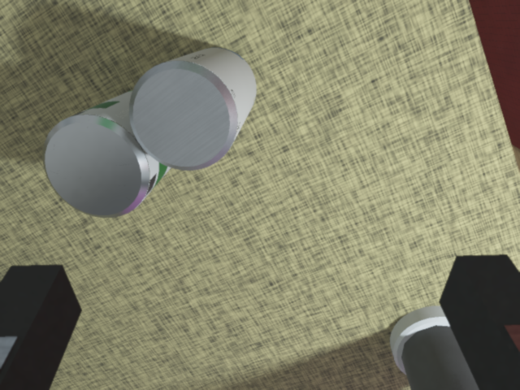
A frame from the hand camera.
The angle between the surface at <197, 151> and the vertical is 90 degrees.
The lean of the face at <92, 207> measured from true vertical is 90 degrees.
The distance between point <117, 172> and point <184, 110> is 6.9 centimetres.
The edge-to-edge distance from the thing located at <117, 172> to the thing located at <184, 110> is 0.6 centimetres.
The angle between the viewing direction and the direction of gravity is 24 degrees.
